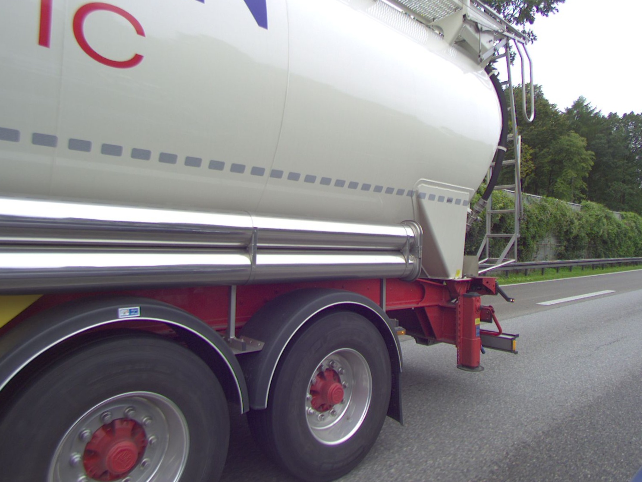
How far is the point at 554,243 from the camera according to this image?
87.3 feet

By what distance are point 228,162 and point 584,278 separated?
21487 mm

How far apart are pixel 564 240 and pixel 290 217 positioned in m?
30.2

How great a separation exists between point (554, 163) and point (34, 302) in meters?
58.0

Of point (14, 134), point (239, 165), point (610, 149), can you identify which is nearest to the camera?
point (14, 134)

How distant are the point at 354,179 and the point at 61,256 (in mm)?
2405

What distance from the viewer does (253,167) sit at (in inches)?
93.5

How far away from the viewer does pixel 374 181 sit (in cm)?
313

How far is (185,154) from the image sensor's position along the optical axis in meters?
2.16

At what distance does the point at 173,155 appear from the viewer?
81.6 inches

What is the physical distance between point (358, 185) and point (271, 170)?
764 mm

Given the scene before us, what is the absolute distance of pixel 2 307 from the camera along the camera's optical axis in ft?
6.59

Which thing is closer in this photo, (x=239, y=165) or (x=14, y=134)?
(x=14, y=134)

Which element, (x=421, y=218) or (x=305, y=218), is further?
(x=421, y=218)

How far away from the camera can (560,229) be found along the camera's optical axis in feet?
90.4

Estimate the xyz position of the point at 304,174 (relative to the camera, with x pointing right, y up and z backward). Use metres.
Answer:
(-0.10, 0.38, -2.58)

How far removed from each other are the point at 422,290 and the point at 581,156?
5508 cm

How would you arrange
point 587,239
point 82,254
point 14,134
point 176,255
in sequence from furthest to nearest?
point 587,239, point 176,255, point 82,254, point 14,134

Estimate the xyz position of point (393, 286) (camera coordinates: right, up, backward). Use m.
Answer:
(0.66, -0.40, -3.88)

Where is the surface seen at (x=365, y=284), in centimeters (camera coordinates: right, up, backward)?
(38, -35, -364)

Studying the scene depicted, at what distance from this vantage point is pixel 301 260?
256 centimetres

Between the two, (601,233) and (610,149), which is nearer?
(601,233)

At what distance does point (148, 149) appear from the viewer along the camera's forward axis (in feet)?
6.56
